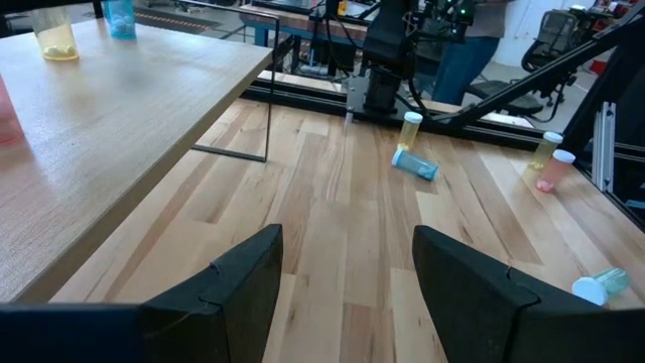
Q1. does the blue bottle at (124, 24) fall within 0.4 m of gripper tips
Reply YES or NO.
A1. YES

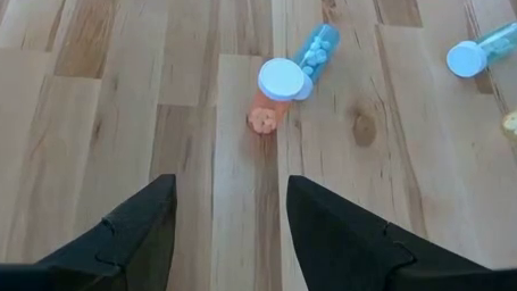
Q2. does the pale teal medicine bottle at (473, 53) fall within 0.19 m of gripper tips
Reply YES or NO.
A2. NO

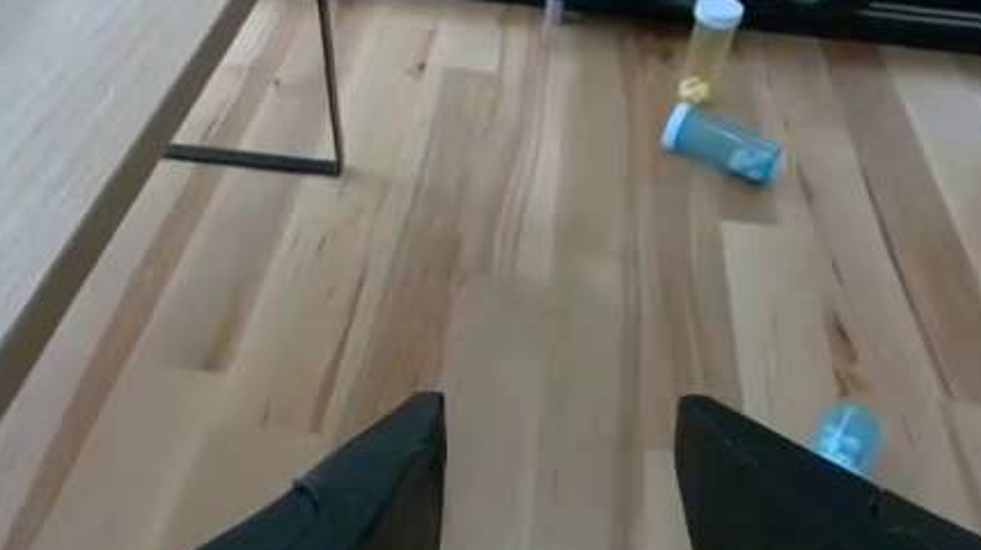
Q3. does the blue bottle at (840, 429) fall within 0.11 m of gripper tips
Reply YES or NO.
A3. NO

